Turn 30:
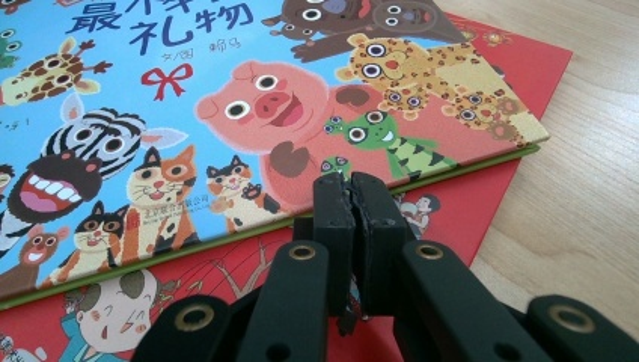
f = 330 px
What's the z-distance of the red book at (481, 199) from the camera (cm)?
11.5 cm
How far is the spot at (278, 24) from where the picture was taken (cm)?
16.2 cm
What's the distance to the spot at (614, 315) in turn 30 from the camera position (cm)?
10.4 cm
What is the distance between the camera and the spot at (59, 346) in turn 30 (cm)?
9.8 cm
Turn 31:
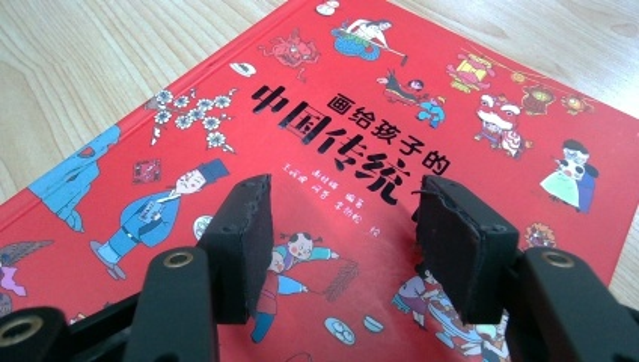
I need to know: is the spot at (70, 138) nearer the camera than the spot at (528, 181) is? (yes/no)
no
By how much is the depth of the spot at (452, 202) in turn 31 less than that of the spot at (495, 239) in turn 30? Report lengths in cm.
4.3 cm
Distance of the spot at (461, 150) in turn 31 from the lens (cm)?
12.8 cm
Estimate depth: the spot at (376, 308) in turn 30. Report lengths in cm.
7.4 cm
